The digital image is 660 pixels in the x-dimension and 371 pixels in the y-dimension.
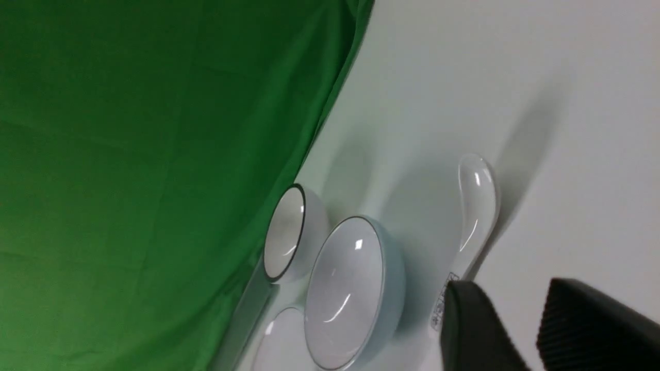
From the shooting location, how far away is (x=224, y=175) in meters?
0.66

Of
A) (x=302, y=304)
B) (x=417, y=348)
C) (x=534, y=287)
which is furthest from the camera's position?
(x=302, y=304)

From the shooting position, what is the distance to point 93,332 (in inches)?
28.54

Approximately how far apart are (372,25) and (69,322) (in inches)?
24.40

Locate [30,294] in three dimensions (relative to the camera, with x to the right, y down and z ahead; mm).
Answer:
(-445, 146, 675)

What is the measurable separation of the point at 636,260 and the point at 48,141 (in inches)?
24.97

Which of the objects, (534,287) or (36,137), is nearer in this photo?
(534,287)

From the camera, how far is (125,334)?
739 millimetres

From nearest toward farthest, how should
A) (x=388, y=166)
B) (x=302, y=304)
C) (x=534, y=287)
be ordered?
(x=534, y=287) < (x=388, y=166) < (x=302, y=304)

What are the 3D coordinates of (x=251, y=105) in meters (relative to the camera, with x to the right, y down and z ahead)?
(-0.119, -0.119, 0.631)

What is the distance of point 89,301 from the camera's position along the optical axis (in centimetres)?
70.1

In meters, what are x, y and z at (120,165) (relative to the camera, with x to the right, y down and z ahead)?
(-0.291, -0.038, 0.625)

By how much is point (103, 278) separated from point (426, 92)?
54.0cm

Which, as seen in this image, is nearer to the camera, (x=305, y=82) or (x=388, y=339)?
(x=388, y=339)

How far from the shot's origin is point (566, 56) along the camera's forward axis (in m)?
0.30

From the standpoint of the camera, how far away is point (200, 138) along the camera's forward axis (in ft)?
2.08

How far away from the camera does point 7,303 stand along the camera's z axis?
0.67m

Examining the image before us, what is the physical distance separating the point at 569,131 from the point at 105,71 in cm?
52.6

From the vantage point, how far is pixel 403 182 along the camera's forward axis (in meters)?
0.43

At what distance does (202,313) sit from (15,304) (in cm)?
26.1

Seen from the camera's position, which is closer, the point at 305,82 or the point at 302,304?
the point at 302,304

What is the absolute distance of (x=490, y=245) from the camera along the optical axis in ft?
1.04

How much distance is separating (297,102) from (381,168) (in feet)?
0.71
